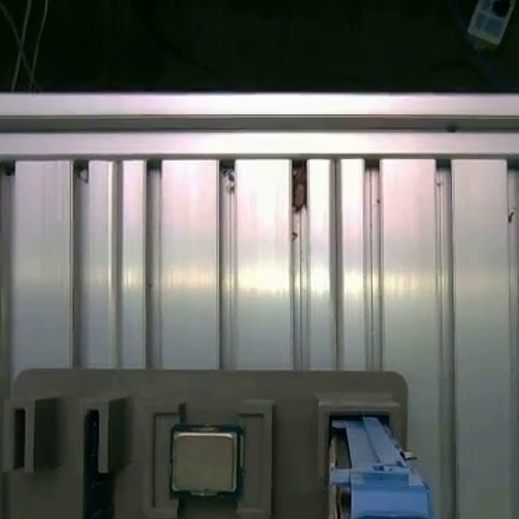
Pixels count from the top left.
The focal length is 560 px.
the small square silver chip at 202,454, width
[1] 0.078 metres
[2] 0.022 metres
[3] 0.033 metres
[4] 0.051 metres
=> [3]
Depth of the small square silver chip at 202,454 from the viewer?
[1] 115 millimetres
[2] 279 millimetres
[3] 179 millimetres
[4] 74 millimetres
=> [2]
